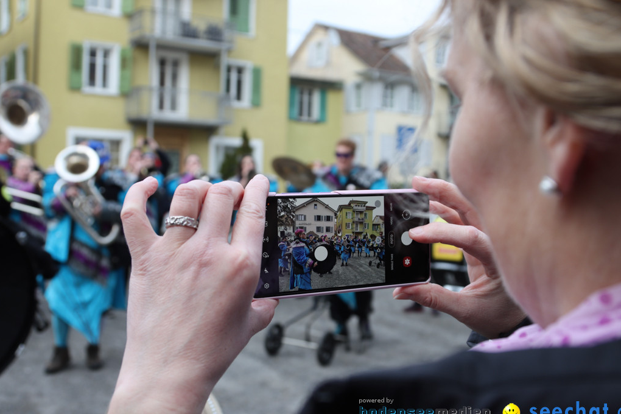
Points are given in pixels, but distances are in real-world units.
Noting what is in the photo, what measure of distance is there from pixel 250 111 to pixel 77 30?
19.8 ft

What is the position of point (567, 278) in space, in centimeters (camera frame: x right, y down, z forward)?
(26, 7, 57)

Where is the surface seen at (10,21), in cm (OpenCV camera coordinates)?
(-973, -602, 1852)

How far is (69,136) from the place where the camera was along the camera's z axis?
1676cm

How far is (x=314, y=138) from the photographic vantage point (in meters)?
22.8

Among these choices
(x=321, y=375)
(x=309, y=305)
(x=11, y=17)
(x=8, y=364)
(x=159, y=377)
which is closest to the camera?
(x=159, y=377)

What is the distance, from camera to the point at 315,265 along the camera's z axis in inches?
44.0

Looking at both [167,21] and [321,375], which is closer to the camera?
[321,375]

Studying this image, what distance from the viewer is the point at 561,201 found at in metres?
0.56

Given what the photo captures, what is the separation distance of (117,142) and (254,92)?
195 inches

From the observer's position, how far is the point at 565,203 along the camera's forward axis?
554 millimetres

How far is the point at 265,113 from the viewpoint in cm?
2015

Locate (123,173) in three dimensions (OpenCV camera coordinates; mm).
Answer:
(-2167, -385, 6607)

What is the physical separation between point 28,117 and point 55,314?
536 centimetres

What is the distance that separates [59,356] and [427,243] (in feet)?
15.4

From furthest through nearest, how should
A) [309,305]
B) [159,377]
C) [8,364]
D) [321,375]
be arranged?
[309,305] → [321,375] → [8,364] → [159,377]

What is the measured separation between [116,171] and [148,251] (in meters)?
6.05

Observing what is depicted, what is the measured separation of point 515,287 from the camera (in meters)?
0.64

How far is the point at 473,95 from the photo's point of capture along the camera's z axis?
64 centimetres

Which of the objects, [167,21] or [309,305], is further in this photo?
[167,21]

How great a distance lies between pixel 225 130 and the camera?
19741mm

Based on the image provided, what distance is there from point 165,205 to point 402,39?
6113 millimetres

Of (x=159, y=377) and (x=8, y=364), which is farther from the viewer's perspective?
(x=8, y=364)
